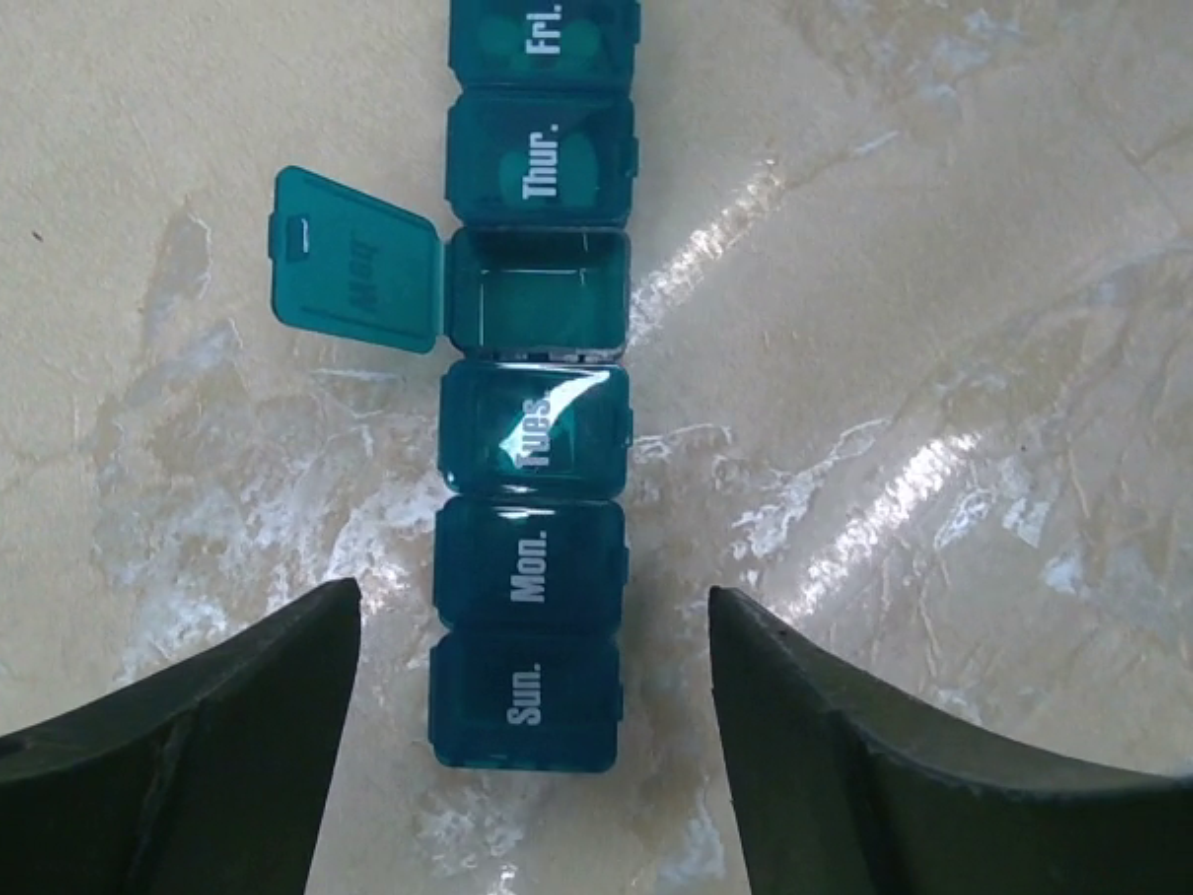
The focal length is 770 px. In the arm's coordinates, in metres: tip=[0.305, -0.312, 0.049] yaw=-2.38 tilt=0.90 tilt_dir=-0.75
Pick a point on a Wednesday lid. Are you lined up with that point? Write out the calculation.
Wednesday lid: at (355, 259)
Going straight down, the gripper lands at: (538, 600)
Offset right in the picture ≈ -0.033 m
Offset up in the picture ≈ 0.065 m
Picture right, in the arm's axes = (cos(yaw), sin(yaw)) = (cos(-2.38), sin(-2.38)) = (-0.724, -0.690)
Picture up, in the arm's axes = (-sin(yaw), cos(yaw)) = (0.690, -0.724)
Move = offset right * picture right + offset up * picture up = -0.033 * (-0.724, -0.690) + 0.065 * (0.690, -0.724) = (0.069, -0.024) m
Target = tip + move = (0.305, -0.312) + (0.069, -0.024) = (0.374, -0.336) m
Distance to move = sqrt(0.069^2 + (-0.024)^2) = 0.073 m
Lined up (within 0.02 m)? 0.073 >= 0.02, so no
